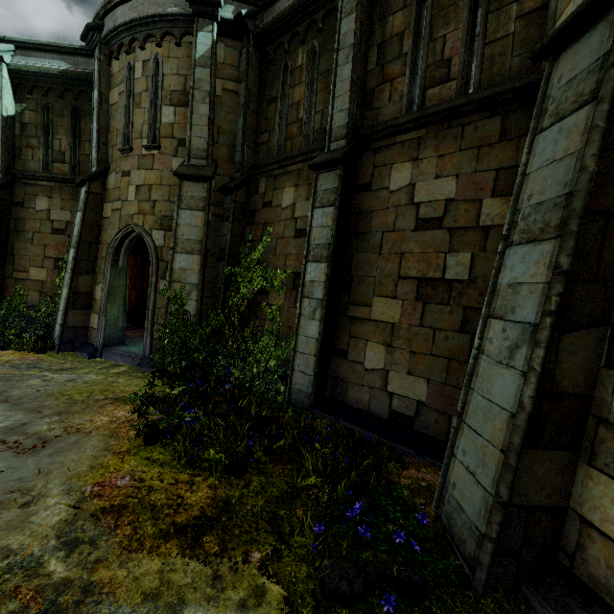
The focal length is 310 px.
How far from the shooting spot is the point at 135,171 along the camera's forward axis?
29.6 ft

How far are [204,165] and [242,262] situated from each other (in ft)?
9.22

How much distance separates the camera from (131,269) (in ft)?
49.6

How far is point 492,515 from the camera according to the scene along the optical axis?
8.96ft

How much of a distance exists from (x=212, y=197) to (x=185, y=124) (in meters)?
2.16

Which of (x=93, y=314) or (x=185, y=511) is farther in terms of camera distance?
(x=93, y=314)

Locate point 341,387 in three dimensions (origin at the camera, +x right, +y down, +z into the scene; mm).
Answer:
(700, 1646, 6309)

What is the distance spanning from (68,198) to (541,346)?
14.5m

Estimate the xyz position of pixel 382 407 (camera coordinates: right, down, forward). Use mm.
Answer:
(1393, 1855, 5680)

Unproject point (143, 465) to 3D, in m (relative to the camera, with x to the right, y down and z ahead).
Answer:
(-2.17, 2.11, 4.07)

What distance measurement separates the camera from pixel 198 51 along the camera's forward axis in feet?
27.0

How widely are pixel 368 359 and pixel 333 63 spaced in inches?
266

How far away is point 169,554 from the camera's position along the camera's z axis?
2.82 m

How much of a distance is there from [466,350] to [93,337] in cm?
1042

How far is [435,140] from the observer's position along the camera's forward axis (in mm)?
5492

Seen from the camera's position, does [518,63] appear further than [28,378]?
No

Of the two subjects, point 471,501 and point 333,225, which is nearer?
point 471,501

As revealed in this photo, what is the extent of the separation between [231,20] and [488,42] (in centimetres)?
692

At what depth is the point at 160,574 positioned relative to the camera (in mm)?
2625

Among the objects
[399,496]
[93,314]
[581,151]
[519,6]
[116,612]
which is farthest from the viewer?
[93,314]

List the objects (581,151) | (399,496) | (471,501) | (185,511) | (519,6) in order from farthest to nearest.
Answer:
(519,6) → (399,496) → (185,511) → (471,501) → (581,151)

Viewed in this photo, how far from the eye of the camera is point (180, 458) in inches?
165

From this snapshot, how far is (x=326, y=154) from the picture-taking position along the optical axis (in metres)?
6.40
